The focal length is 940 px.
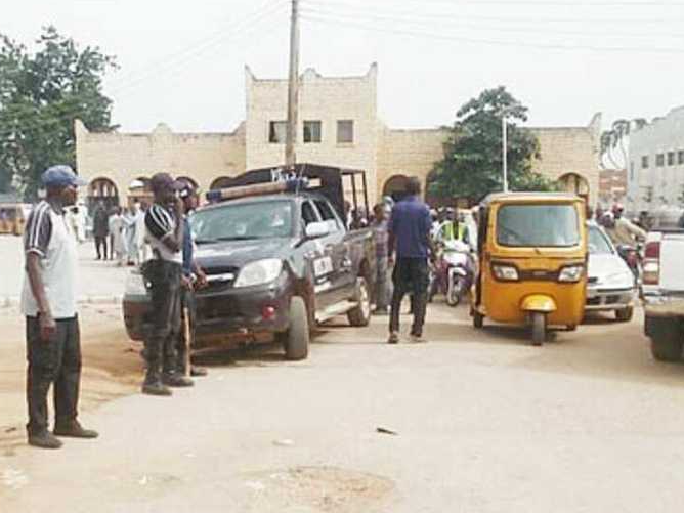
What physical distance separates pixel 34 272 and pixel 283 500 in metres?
2.32

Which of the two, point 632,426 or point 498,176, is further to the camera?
point 498,176

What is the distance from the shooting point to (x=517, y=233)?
11.5 m

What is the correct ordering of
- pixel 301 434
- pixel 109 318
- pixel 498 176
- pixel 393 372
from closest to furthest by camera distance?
pixel 301 434, pixel 393 372, pixel 109 318, pixel 498 176

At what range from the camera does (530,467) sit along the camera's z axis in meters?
5.90

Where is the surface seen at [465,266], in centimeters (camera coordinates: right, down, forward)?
(204, 17, 1565)

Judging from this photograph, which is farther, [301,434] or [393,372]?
[393,372]

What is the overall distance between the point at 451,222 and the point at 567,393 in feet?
26.4

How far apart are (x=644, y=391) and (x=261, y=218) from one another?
4.70 metres

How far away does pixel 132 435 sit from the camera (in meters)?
6.66

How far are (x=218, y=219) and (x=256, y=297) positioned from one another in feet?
6.97

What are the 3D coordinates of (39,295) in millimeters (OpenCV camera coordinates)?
(-1980, 255, 6051)

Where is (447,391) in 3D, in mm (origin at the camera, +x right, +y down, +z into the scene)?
(934, 1195, 8345)

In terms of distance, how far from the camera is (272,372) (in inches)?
370

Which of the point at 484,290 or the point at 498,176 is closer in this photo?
the point at 484,290

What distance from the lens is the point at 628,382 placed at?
29.2ft

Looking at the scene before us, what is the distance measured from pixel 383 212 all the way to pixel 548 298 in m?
4.82

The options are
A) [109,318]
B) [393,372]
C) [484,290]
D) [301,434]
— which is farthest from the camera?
[109,318]

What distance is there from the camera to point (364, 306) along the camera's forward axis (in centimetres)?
1297

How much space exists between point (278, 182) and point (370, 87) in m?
30.9

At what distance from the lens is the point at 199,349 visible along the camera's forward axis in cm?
1057

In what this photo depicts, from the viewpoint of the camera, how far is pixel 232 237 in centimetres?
1083

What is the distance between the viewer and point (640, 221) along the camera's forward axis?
1002 inches
